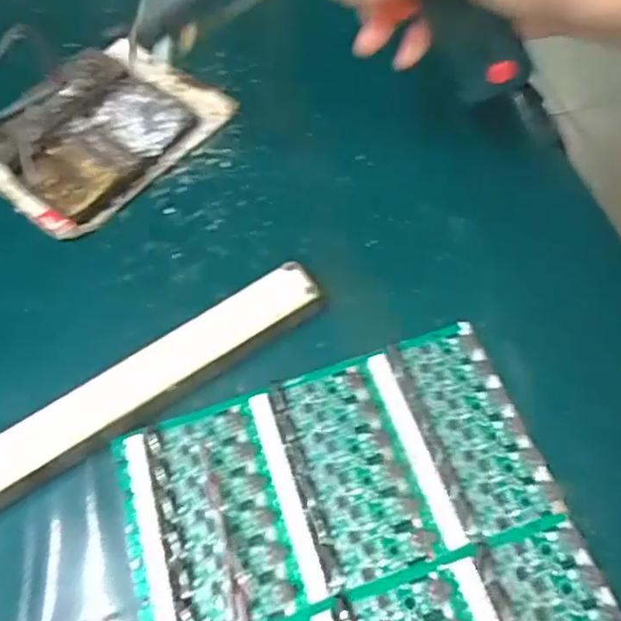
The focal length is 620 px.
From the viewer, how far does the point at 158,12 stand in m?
0.31

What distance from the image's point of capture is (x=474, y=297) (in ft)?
1.10

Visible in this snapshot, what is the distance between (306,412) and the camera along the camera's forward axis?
30.8cm

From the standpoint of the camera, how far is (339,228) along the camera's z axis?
36.5 centimetres

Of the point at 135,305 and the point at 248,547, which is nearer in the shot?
the point at 248,547

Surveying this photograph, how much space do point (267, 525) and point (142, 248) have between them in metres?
0.18

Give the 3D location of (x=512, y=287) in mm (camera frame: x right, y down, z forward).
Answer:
(111, -13, 338)

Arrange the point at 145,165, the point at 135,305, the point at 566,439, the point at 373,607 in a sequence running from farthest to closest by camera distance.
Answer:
the point at 145,165 > the point at 135,305 > the point at 566,439 > the point at 373,607

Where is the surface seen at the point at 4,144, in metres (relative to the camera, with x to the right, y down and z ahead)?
(-0.192, -0.104, 0.383)

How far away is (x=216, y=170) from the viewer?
0.39 m

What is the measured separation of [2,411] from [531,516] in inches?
10.46

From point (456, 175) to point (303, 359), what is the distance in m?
0.16

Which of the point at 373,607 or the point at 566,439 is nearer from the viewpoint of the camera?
the point at 373,607

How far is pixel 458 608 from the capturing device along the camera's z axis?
0.26 m

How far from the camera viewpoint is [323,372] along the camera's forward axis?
31.8 centimetres

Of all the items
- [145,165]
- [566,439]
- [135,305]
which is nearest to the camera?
[566,439]

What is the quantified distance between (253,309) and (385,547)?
5.15 inches

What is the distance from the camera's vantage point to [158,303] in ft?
1.12

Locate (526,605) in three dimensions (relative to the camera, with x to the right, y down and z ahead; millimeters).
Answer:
(89, 122, 259)

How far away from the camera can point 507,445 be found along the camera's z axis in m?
0.29

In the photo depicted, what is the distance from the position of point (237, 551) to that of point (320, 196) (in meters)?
0.21

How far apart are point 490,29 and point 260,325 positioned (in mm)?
189

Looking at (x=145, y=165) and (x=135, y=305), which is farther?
(x=145, y=165)
